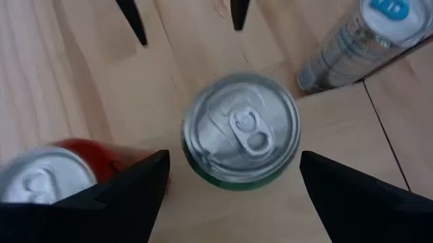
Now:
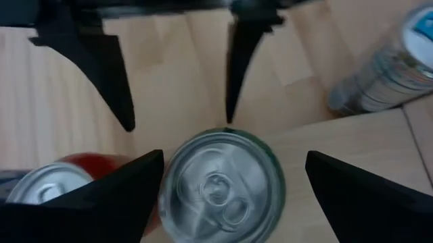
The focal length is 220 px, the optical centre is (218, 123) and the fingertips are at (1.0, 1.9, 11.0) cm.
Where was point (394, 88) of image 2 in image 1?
[357, 61]
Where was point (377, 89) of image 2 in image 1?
[344, 63]
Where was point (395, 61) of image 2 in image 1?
[357, 34]
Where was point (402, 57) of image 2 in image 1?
[363, 30]
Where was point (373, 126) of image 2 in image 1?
[341, 100]
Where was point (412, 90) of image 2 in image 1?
[372, 61]
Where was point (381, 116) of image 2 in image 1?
[347, 91]
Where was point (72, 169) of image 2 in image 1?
[67, 155]
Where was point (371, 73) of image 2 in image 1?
[337, 48]
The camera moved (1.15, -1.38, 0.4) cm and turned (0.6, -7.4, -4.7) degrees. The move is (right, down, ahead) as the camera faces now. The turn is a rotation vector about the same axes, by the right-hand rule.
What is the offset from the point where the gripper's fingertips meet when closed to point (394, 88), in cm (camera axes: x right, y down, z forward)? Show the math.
Match in image 1: (357, 61)
Lens distortion: small
With the camera's turn undone = (357, 61) rotated by (-0.6, 7.4, 4.7) degrees = (405, 71)
Disparity in y = 71 − 88 = -17 px
Pixels from centre = 71 − 123 = -52 px
Depth = (focal length × move down − pixels from centre × move ahead) / disparity = (220 × (-1.38) − (-52) × 0.4) / (-17) = (-303.6 − (-20.8)) / (-17) = -282.8 / (-17) = 16.6 cm
Right of the camera ≈ 13.5 cm
Down from the camera ≈ -2.7 cm
From the fingertips = (right, down, depth) − fingertips = (13.5, -2.7, 16.6) − (1.0, 1.9, 11.0) = (12.5, -4.6, 5.6) cm
Would the fingertips close on that exact spot? no
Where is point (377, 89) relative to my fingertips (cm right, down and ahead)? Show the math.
Match in image 1: (344, 63)
Lens distortion: small
With the camera's turn undone = (344, 63) rotated by (-0.6, 7.4, 4.7) degrees = (390, 73)
Disparity in y = 73 − 89 = -16 px
Pixels from centre = 73 − 123 = -50 px
Depth = (focal length × move down − pixels from centre × move ahead) / disparity = (220 × (-1.38) − (-50) × 0.4) / (-16) = (-303.6 − (-20)) / (-16) = -283.6 / (-16) = 17.7 cm
Right of the camera ≈ 13.0 cm
Down from the camera ≈ -2.8 cm
From the fingertips = (right, down, depth) − fingertips = (13.0, -2.8, 17.7) − (1.0, 1.9, 11.0) = (12.0, -4.7, 6.7) cm
Would the fingertips close on that exact spot? no
